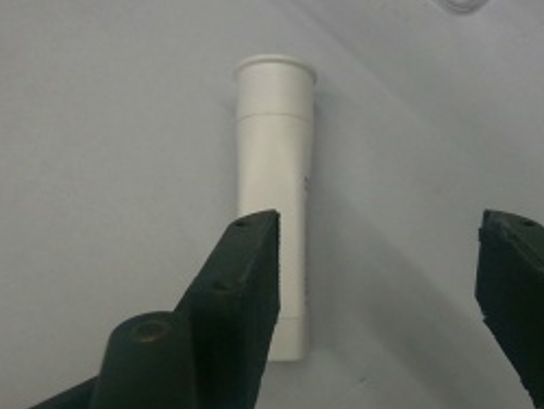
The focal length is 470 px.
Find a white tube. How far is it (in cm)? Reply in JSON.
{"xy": [275, 192], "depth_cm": 14.2}
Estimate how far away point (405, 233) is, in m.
0.16
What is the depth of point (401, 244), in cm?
15.5
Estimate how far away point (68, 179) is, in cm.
16.8
